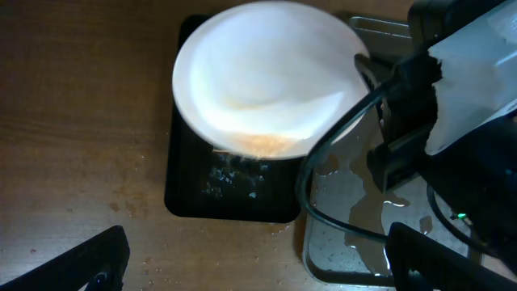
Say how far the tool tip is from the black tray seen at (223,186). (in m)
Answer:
About 0.305 meters straight-line.
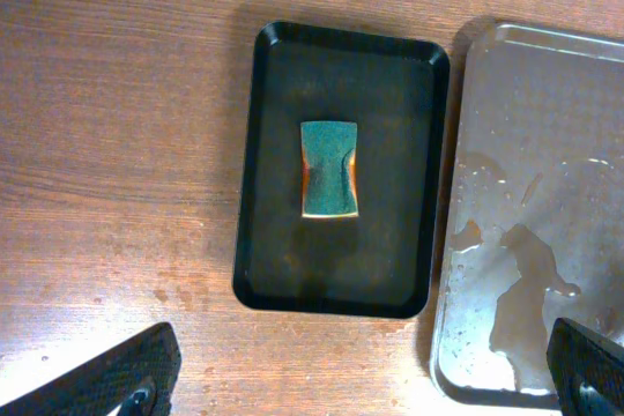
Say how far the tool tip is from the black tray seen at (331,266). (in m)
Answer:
About 0.304 meters straight-line.
